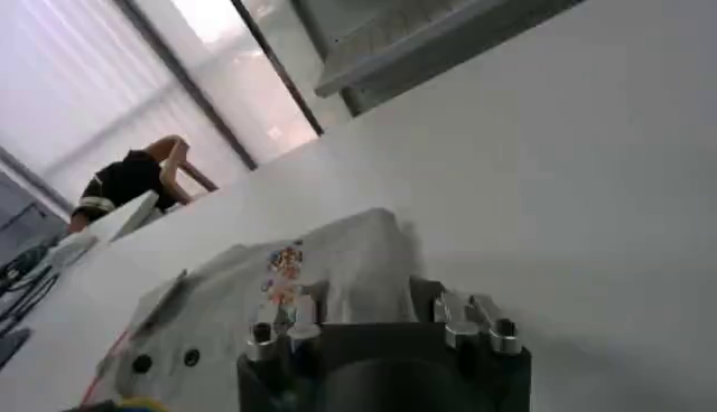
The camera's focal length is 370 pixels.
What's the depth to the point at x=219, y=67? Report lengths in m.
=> 1.67 meters.
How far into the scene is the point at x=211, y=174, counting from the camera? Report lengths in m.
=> 2.07 meters.
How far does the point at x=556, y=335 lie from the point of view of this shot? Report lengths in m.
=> 0.18 meters.
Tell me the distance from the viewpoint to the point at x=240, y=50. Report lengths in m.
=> 1.61 meters.
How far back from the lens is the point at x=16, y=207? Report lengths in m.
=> 2.15 meters.
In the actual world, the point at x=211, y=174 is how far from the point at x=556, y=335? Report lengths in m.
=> 2.12 meters.
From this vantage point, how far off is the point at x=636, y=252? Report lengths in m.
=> 0.19 meters.
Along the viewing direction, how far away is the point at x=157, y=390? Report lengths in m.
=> 0.27 meters.
